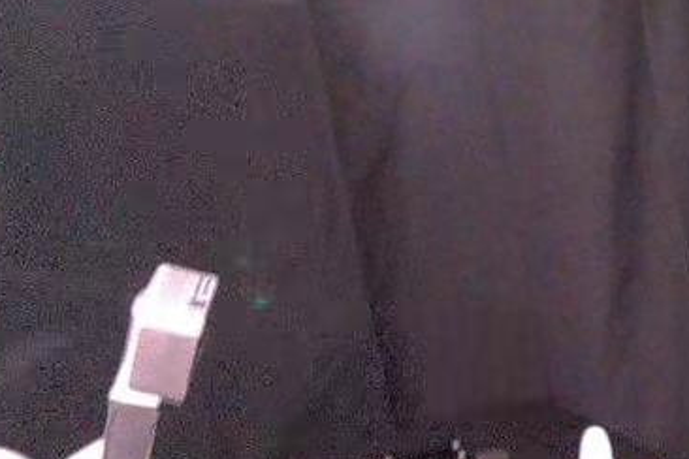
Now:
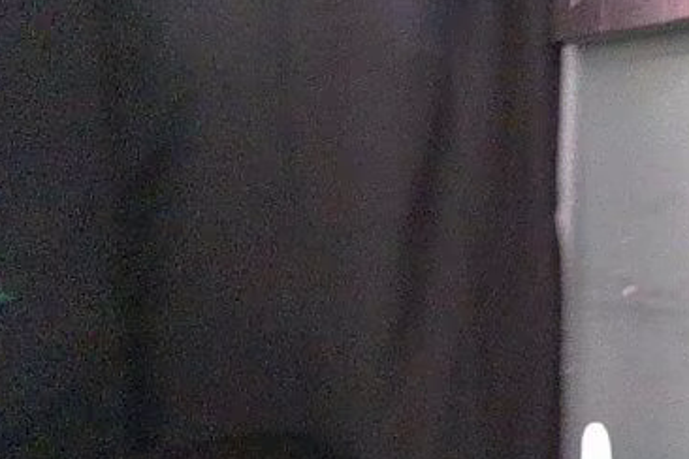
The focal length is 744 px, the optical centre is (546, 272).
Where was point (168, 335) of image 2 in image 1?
[413, 319]
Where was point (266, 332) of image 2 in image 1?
[497, 307]
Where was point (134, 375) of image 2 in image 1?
[390, 358]
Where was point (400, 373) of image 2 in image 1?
[627, 334]
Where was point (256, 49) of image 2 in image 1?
[455, 38]
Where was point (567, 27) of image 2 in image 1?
out of view
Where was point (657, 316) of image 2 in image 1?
out of view
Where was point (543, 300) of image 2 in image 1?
out of view
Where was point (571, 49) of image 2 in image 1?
out of view
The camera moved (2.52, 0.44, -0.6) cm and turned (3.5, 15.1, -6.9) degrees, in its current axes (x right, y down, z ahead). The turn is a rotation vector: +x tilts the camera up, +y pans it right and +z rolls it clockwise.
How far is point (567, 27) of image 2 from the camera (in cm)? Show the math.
Same point in image 1: out of view, so can't triangulate
Estimated depth ≈ 86.7 cm
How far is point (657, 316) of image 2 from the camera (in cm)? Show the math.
Same point in image 1: out of view, so can't triangulate
Estimated depth ≈ 84.6 cm
